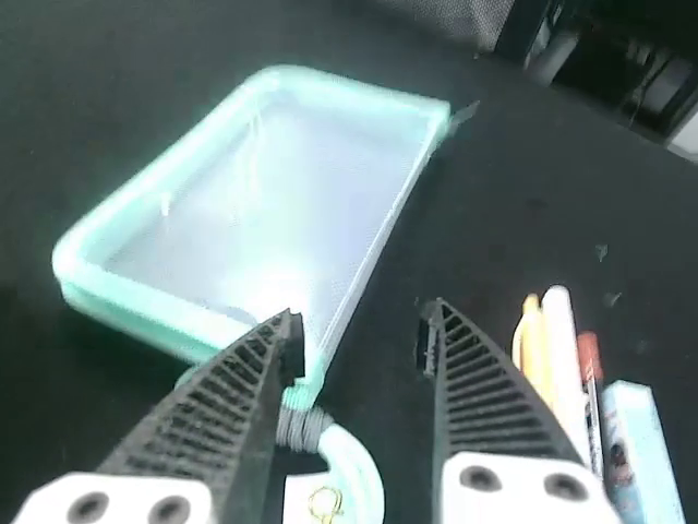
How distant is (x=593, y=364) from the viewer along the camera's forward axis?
0.759 ft

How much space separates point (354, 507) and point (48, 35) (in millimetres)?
346

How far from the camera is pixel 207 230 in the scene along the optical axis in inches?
9.84

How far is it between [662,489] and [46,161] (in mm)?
321

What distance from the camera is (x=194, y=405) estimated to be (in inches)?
3.57

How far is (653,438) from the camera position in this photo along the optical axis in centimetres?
20.7

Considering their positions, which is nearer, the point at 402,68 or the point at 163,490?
the point at 163,490

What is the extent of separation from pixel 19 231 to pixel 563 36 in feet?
2.656

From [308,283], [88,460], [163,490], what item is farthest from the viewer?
[308,283]

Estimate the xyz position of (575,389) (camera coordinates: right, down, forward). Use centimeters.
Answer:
(10.2, 5.9, 21.9)

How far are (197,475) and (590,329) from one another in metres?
0.232

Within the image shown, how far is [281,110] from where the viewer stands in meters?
0.321

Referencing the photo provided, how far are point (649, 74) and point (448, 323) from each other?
65.19 inches

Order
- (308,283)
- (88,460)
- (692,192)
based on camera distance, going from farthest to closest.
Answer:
1. (692,192)
2. (308,283)
3. (88,460)

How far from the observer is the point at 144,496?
6.9 centimetres

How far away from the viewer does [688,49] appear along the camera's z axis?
1.328 meters

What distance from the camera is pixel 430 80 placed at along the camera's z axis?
0.376 metres

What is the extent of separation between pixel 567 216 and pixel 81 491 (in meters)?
0.300

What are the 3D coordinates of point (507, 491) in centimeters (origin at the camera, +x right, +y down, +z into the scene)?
(2.4, 3.5, 7.3)

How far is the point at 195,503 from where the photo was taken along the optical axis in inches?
2.71

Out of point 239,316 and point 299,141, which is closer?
point 239,316

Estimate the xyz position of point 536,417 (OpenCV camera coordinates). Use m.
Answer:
(0.036, 0.030, 0.092)
